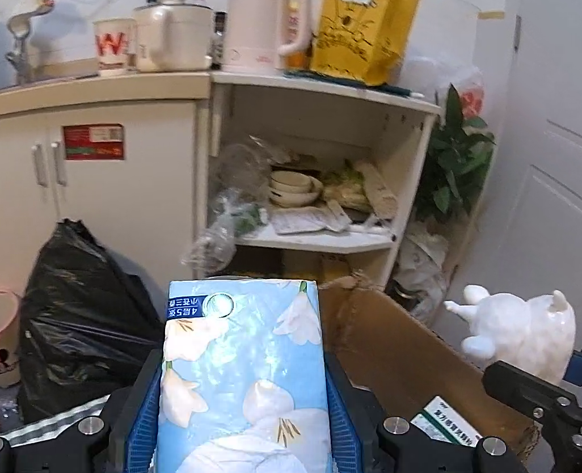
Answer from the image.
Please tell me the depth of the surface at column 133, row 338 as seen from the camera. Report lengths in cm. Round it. 70 cm
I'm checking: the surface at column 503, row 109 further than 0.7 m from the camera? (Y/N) Y
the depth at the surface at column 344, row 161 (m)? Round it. 1.10 m
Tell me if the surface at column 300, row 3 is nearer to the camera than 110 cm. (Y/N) Y
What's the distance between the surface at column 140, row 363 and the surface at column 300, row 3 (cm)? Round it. 87 cm
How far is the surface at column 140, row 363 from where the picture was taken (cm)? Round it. 70 cm
